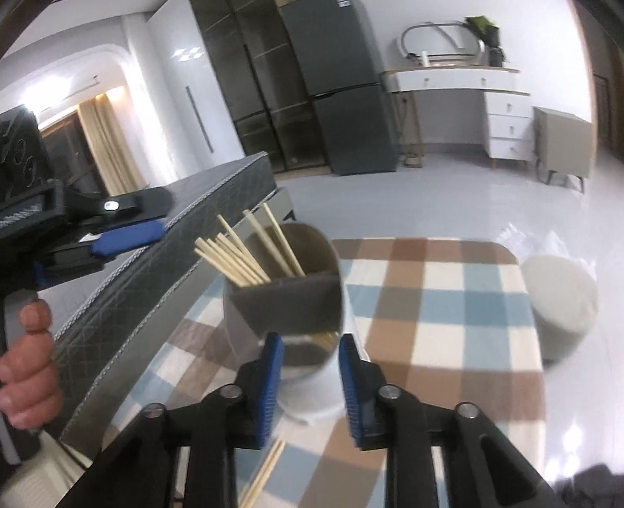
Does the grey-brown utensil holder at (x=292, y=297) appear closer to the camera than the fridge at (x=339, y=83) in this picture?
yes
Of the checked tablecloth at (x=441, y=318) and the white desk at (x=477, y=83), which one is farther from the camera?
the white desk
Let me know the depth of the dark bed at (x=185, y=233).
806 mm
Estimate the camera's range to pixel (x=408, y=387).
249 mm
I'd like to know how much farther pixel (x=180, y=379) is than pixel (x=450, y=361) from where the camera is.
85 mm
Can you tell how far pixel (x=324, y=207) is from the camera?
1566 mm
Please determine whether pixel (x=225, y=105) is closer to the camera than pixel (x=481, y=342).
no
